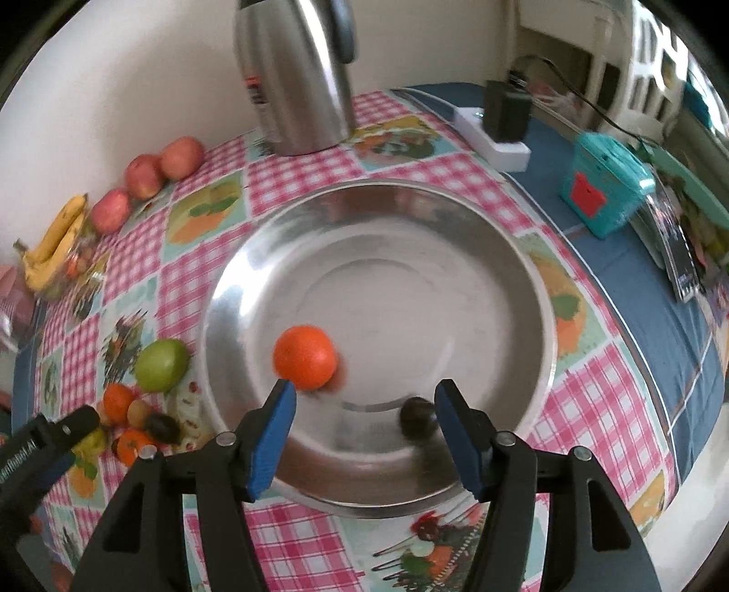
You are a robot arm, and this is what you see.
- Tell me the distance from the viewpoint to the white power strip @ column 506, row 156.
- Estimated at 23.6 cm.
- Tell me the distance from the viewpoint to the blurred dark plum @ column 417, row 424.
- Estimated at 14.8 cm.
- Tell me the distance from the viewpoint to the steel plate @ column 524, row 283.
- Estimated at 16.3 cm.
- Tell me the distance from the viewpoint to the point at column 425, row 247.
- Estimated at 21.3 cm.
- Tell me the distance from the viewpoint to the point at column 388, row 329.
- Estimated at 19.1 cm.
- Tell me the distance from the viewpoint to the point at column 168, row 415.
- Estimated at 18.0 cm.
